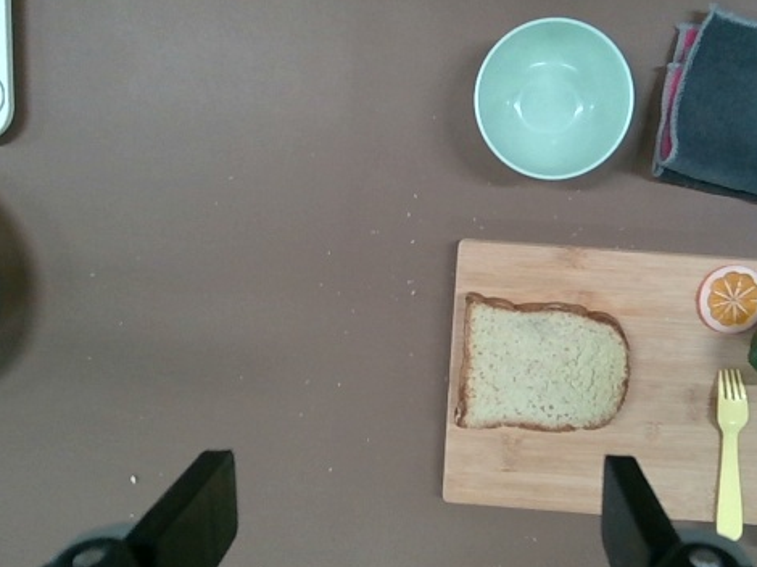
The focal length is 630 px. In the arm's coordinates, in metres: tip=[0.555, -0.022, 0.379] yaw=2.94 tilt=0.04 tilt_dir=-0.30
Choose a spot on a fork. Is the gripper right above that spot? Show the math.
Fork: pixel (732, 401)
Where the gripper would land: (468, 265)
Error right in the picture ≈ 0.222 m
Error up in the picture ≈ -0.117 m
Picture right, in the arm's axes = (cos(yaw), sin(yaw)) = (cos(2.94), sin(2.94)) = (-0.980, 0.200)
Picture up, in the arm's axes = (-sin(yaw), cos(yaw)) = (-0.200, -0.980)
Move = error right × picture right + error up × picture up = 0.222 × (-0.980, 0.200) + (-0.117) × (-0.200, -0.980) = (-0.194, 0.159) m
Target = tip + move = (0.555, -0.022) + (-0.194, 0.159) = (0.361, 0.137) m
Length of the move = √((-0.194)² + 0.159²) = 0.251 m
Lined up (within 0.02 m)? 0.251 ≥ 0.02, so no
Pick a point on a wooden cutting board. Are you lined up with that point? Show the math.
Wooden cutting board: pixel (500, 466)
Where the gripper would land: (468, 265)
Error right in the picture ≈ 0.026 m
Error up in the picture ≈ -0.181 m
Picture right, in the arm's axes = (cos(yaw), sin(yaw)) = (cos(2.94), sin(2.94)) = (-0.980, 0.200)
Picture up, in the arm's axes = (-sin(yaw), cos(yaw)) = (-0.200, -0.980)
Move = error right × picture right + error up × picture up = 0.026 × (-0.980, 0.200) + (-0.181) × (-0.200, -0.980) = (0.011, 0.183) m
Target = tip + move = (0.555, -0.022) + (0.011, 0.183) = (0.566, 0.161) m
Length of the move = √(0.011² + 0.183²) = 0.183 m
Lined up (within 0.02 m)? 0.183 ≥ 0.02, so no
